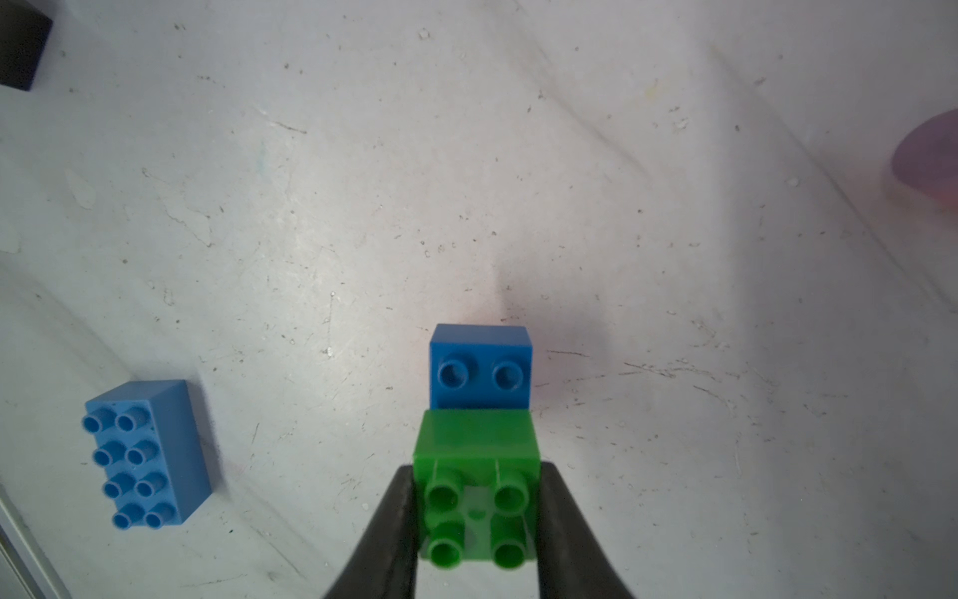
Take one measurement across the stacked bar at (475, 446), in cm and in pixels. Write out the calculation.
Real size ~ 3.1 cm
Edges: (416, 446), (537, 447)
Size in the image = sqrt((537 - 416)**2 + (447 - 446)**2) = 121 px
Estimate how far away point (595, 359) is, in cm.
16.2
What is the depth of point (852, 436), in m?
0.165
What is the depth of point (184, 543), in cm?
19.2
